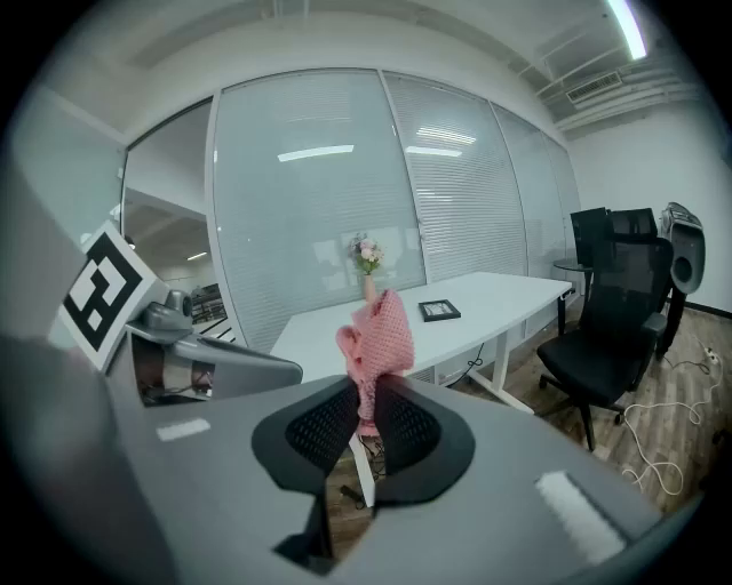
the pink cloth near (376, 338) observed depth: 103 mm
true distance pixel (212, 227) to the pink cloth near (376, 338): 1013 mm
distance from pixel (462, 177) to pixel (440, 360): 1092 mm
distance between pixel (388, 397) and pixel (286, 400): 54 mm
